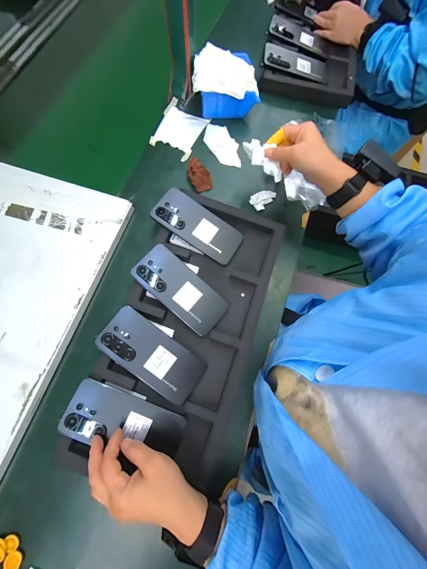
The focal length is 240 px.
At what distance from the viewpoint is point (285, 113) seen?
0.604 metres

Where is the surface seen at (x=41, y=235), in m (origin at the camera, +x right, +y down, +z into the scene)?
(-0.322, -0.093, 0.456)

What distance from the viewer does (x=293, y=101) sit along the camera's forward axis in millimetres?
599

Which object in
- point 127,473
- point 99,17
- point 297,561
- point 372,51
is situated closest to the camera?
point 297,561

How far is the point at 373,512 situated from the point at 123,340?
13.28 inches

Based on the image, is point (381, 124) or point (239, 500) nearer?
point (239, 500)

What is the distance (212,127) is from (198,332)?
478mm

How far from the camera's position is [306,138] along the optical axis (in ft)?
1.235

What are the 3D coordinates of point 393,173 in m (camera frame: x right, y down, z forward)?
(0.275, -0.170, 0.372)

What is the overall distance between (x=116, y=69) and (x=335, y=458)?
1.670 metres

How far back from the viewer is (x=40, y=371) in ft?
1.256

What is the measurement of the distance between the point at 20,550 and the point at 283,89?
38.52 inches

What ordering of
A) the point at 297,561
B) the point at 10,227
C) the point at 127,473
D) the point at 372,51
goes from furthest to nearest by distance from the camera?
the point at 372,51 → the point at 10,227 → the point at 127,473 → the point at 297,561

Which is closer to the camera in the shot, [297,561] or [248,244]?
[297,561]

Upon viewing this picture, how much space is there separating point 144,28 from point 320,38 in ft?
2.825

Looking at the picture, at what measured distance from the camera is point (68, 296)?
16.48 inches

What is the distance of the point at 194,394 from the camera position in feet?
1.289

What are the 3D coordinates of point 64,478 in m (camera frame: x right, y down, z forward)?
(-0.229, 0.299, 0.374)

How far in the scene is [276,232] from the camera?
1.523ft

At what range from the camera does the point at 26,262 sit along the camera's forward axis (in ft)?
1.441

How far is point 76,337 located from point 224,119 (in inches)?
22.19

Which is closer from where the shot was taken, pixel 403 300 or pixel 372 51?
pixel 403 300

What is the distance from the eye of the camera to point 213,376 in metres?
0.401
